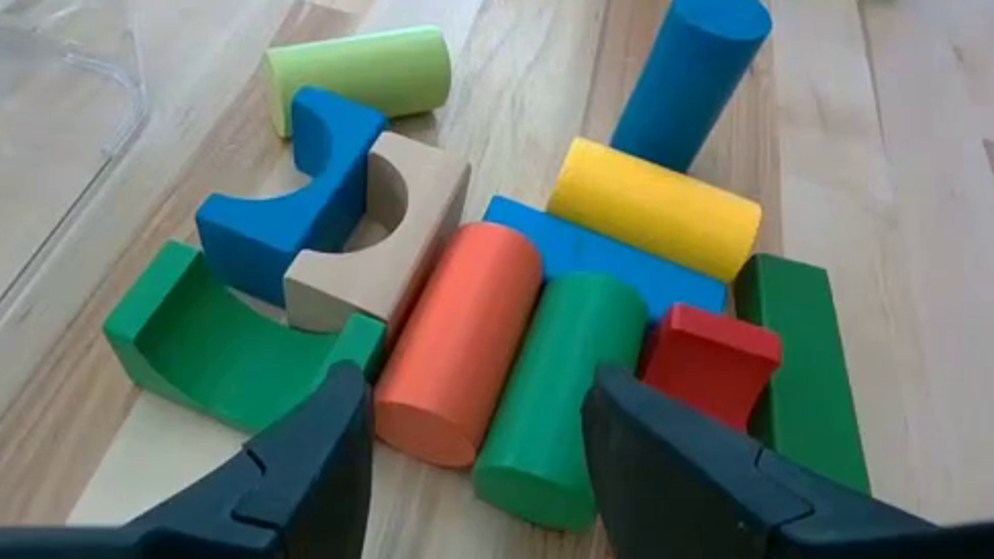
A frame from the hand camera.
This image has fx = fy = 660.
1. Answer false or true: the yellow cylinder near (650, 207) is to the right of the orange wooden cylinder near (456, 349).
true
2. Sweeping the blue cylinder near (715, 31) farther from the orange wooden cylinder near (456, 349): fingers go on which side of the blue cylinder near (715, 31), right or left, in the camera view?
left
